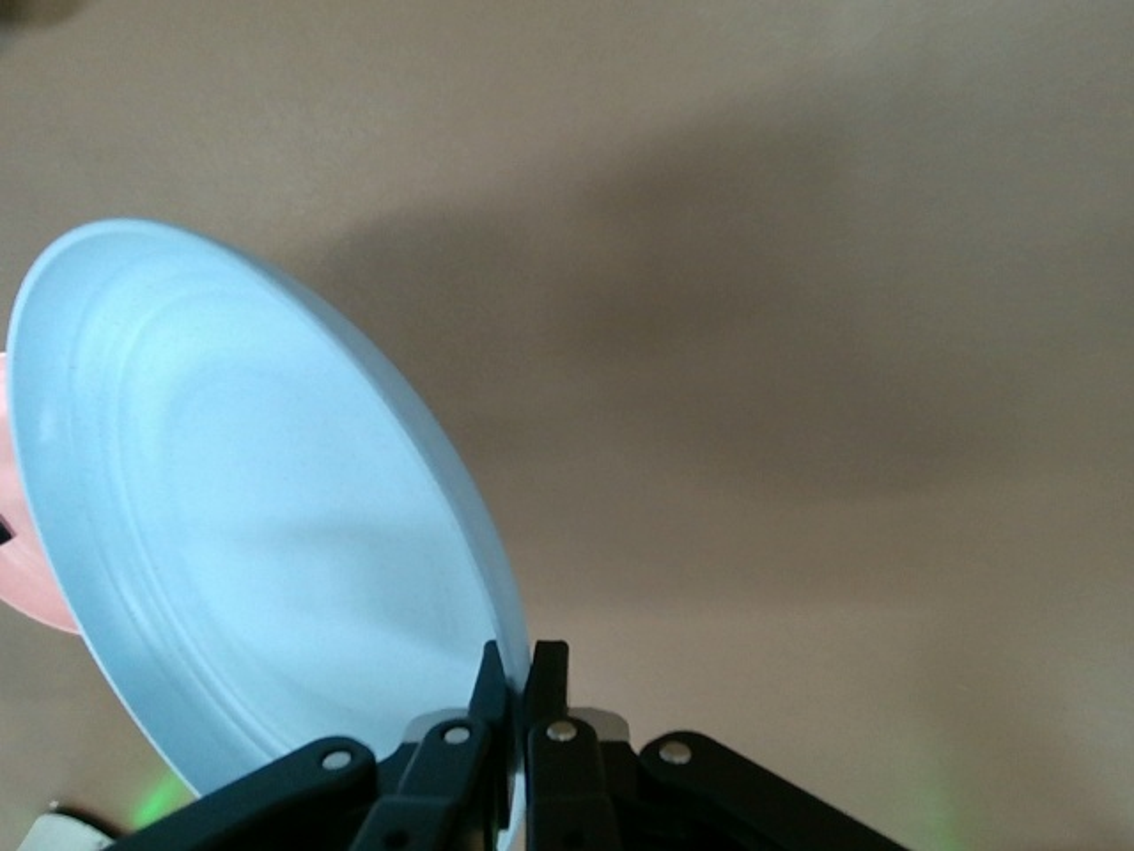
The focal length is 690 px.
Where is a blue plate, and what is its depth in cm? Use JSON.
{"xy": [273, 548], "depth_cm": 21.1}
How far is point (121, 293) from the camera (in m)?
0.19
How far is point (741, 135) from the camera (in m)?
0.31
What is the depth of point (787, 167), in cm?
30.9
